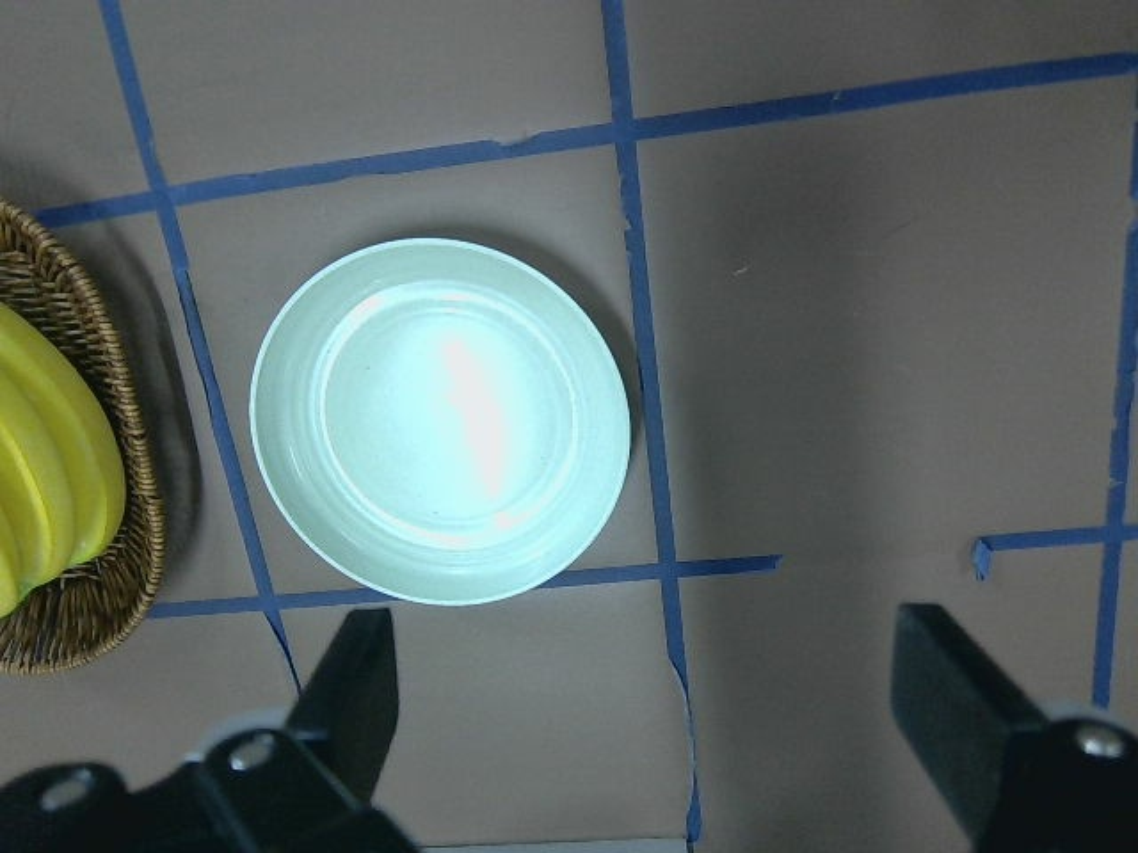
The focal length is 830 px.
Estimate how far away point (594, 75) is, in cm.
39.2
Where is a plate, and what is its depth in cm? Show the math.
Pixel: (440, 404)
Opposite edges: (251, 421), (628, 421)
Span in pixels = 628 - 251 = 377 px
Physical span: about 19.6 cm
Distance from the camera = focal length * physical span / span in pixels = 830 * 19.6 / 377 = 43.2 cm
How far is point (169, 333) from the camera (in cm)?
44.7
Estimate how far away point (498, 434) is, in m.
0.442
